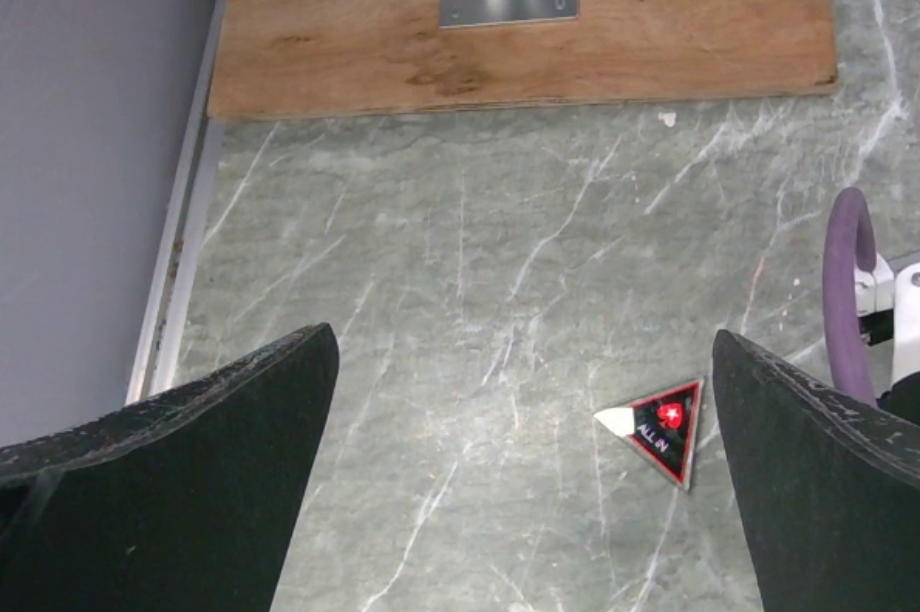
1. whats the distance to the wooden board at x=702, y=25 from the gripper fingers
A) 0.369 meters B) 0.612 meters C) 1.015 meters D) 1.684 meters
A
